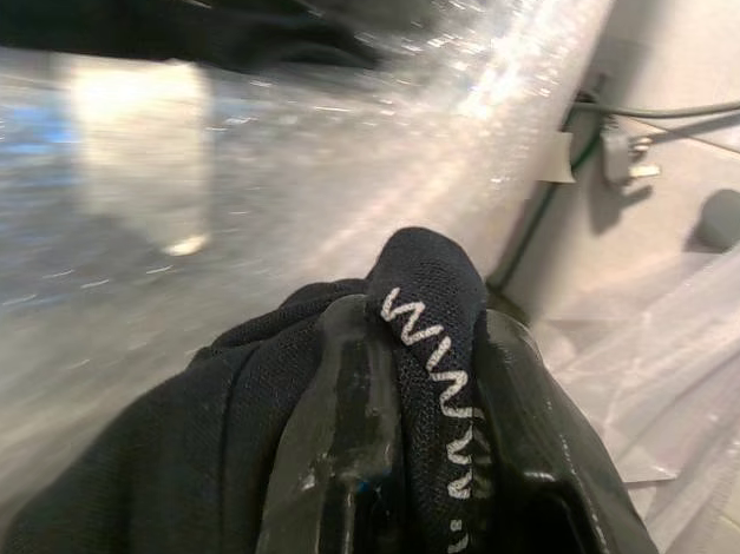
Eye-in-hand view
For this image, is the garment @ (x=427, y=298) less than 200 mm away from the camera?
Yes.

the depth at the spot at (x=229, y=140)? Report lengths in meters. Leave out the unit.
0.135

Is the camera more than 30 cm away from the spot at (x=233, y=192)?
No.

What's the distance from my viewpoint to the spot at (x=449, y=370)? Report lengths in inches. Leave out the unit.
2.8

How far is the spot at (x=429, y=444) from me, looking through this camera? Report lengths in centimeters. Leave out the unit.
6.7

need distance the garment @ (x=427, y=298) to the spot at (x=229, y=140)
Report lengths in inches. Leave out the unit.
3.4

